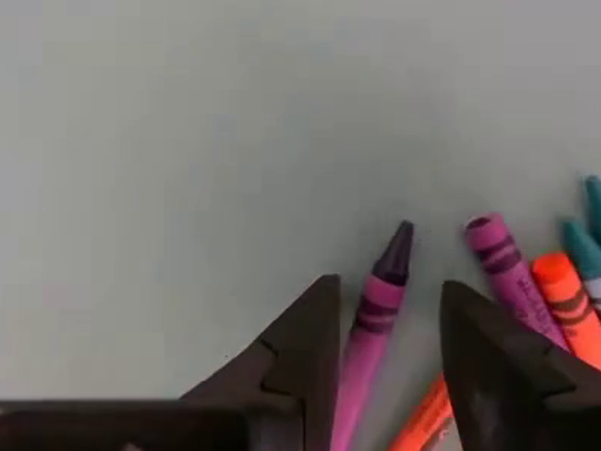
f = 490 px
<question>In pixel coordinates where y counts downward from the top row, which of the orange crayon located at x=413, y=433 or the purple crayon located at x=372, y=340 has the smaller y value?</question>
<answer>the purple crayon</answer>
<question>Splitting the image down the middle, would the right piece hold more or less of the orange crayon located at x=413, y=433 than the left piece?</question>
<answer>more</answer>
